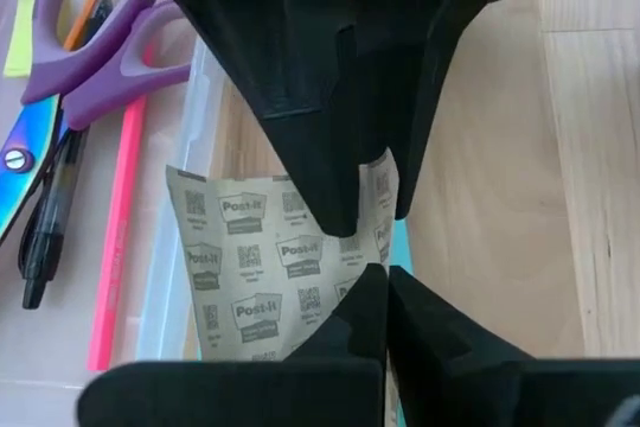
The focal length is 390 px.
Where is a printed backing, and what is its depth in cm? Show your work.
Position in the image: (254, 285)
Endpoints: (186, 266), (388, 251)
Apparent size = sqrt((388 - 186)^2 + (266 - 251)^2) = 203 px
Actual size: about 5.8 cm
Depth = focal length * actual size / apparent size = 390 * 5.8 / 203 = 11.1 cm
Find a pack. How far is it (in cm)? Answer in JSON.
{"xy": [377, 256], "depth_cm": 11.5}
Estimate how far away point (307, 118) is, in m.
0.090
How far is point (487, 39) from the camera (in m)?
0.169
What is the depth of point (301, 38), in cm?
8.1
